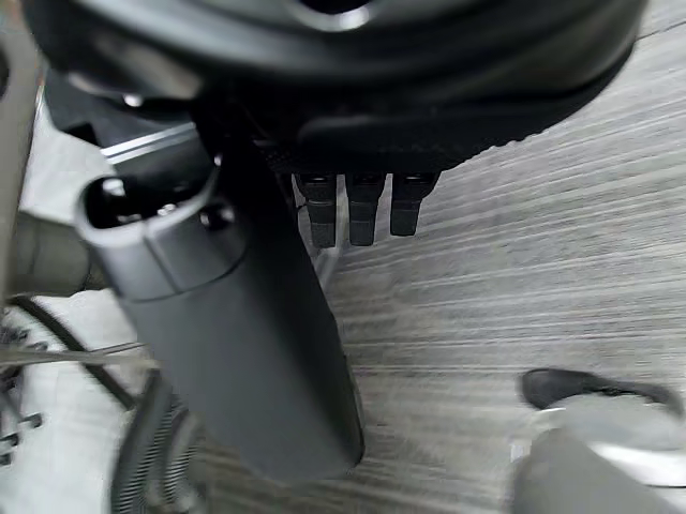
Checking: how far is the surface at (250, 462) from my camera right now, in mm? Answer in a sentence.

The surface at (250, 462) has a depth from the camera of 69 mm.

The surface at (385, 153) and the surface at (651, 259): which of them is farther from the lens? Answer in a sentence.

Of the surface at (385, 153) and the surface at (651, 259), the camera is farther from the surface at (651, 259).

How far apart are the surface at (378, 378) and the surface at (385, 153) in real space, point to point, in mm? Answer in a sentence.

A string stretched from the surface at (378, 378) to the surface at (385, 153) would measure 641 mm.

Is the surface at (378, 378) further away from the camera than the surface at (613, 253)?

yes

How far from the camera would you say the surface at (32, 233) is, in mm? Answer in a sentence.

The surface at (32, 233) appears at a camera distance of 299 mm.

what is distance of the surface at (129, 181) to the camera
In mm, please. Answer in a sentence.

Relative to the camera, the surface at (129, 181) sits at a depth of 49 mm.

